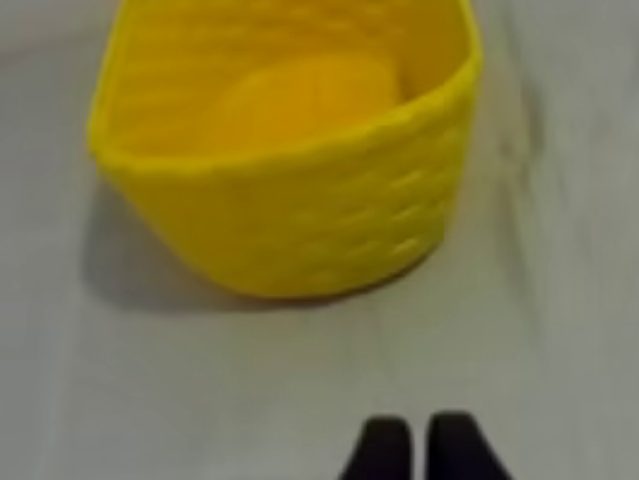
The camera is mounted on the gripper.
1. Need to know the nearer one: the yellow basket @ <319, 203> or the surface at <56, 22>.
the yellow basket @ <319, 203>
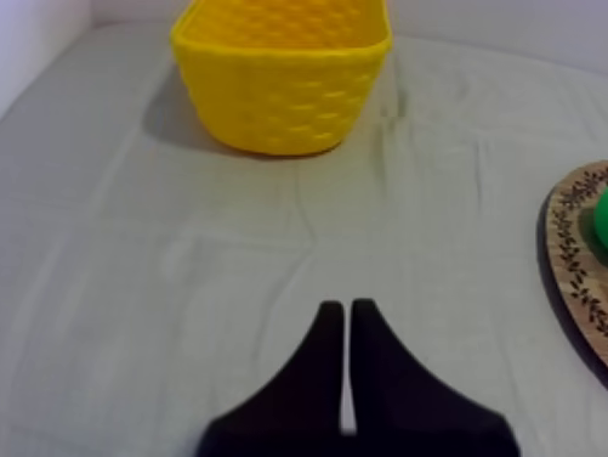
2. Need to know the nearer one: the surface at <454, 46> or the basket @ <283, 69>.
the basket @ <283, 69>
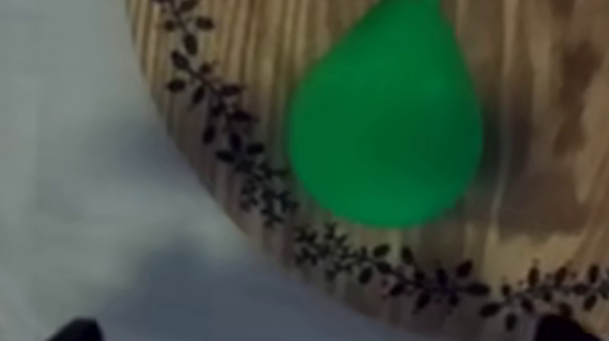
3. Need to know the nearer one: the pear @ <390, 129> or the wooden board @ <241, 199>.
the pear
